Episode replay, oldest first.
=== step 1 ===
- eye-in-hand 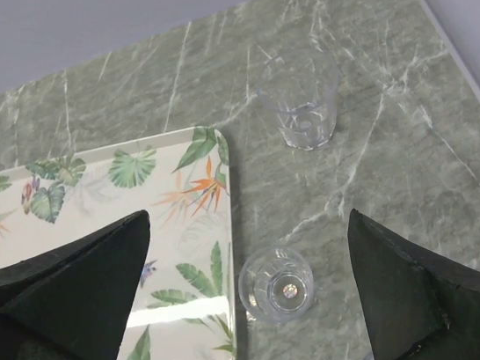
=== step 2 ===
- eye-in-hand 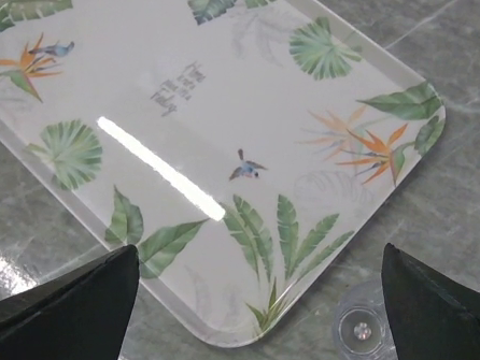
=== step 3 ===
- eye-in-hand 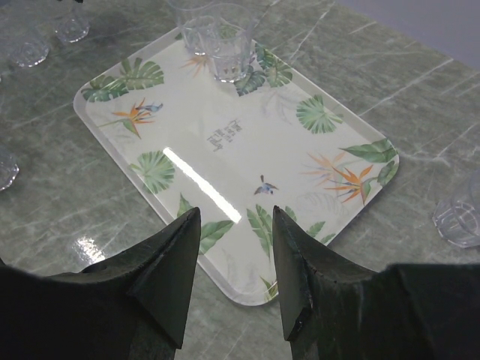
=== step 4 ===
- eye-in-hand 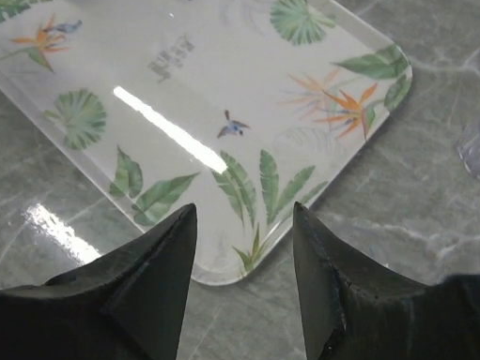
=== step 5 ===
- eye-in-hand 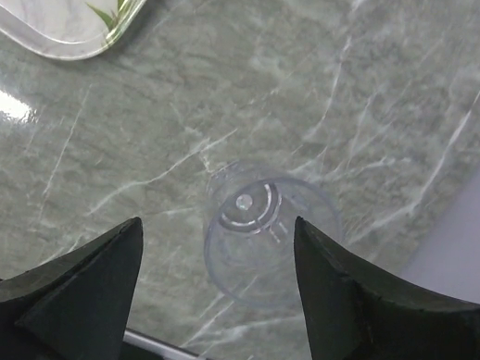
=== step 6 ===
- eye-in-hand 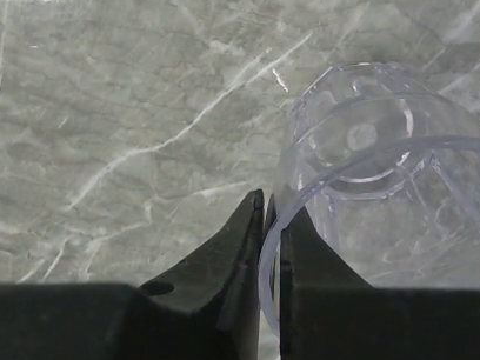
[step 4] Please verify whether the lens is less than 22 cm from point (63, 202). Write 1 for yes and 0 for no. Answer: 0
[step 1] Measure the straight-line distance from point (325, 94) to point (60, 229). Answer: Approximately 38.5 cm.
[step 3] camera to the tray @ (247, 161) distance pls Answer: Approximately 42.3 cm.
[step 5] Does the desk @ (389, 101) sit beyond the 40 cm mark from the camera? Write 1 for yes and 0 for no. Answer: 0
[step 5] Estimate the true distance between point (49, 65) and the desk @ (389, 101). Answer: Approximately 25.7 cm.
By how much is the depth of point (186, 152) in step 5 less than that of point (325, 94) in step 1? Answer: 15.0 cm.
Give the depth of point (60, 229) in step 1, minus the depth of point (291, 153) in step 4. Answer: 10.6 cm.
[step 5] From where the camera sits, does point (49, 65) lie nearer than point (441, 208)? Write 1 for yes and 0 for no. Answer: 1
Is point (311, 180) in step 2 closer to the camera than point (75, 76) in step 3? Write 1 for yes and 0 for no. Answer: 1
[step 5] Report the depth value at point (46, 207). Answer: Approximately 26.7 cm.
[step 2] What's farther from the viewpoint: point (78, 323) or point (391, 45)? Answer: Point (391, 45).
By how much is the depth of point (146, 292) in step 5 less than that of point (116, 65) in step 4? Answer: 9.4 cm.
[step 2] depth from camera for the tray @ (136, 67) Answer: Approximately 42.3 cm.
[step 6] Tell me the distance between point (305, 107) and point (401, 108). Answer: Approximately 4.0 cm.
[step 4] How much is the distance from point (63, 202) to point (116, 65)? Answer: Approximately 15.2 cm.
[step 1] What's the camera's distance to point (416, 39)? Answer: Approximately 42.5 cm.
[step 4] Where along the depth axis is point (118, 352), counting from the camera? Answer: Approximately 7.1 cm.
